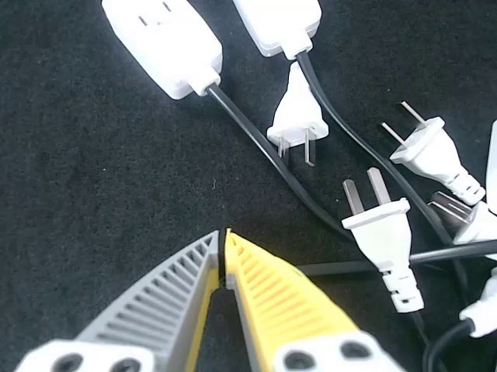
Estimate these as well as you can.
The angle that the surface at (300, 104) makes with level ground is 31°.
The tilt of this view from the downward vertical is 11°.
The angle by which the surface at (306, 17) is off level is 10°.
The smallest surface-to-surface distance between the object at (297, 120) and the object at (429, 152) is 1.1 inches.
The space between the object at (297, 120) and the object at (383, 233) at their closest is 0.6 inches.
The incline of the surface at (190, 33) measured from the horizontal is 2°.
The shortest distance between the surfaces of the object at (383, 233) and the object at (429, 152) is 0.6 inches.
